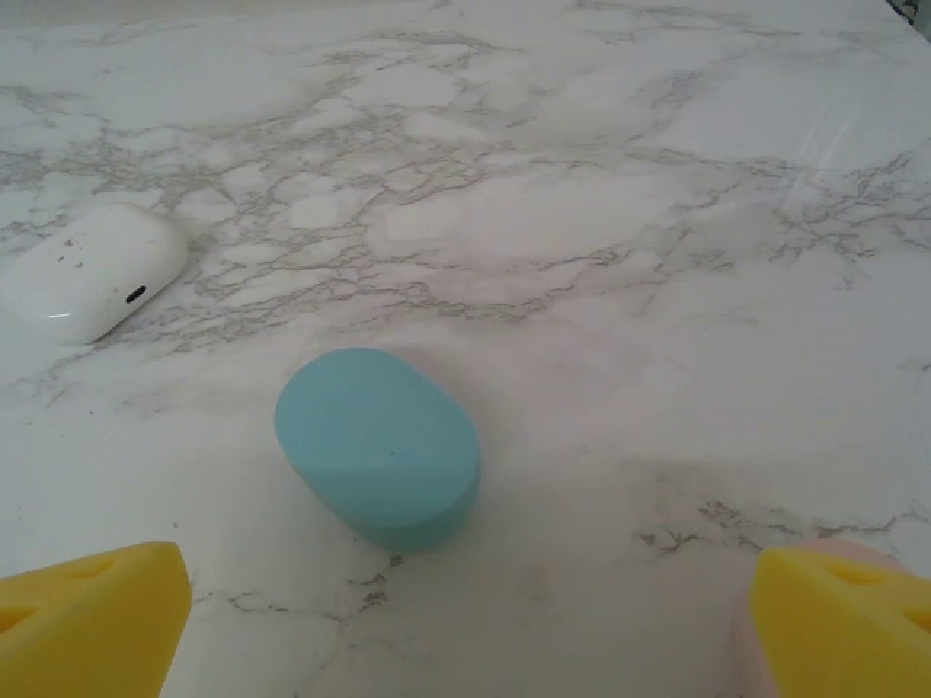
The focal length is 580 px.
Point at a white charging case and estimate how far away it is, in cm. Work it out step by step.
Pixel: (90, 269)
Opposite edges: (25, 324), (165, 216)
Size in the image = sqrt((165 - 25)**2 + (324 - 216)**2) = 177 px
Physical size ~ 5.9 cm
Depth = focal length * physical size / size in the image = 580 * 5.9 / 177 = 19.3 cm
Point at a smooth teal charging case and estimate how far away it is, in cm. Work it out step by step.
Pixel: (377, 444)
Opposite edges: (296, 374), (466, 517)
Size in the image = sqrt((466 - 296)**2 + (517 - 374)**2) = 222 px
Physical size ~ 6.0 cm
Depth = focal length * physical size / size in the image = 580 * 6.0 / 222 = 15.7 cm
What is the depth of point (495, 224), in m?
0.227
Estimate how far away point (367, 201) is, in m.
0.240
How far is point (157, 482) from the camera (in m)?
0.167
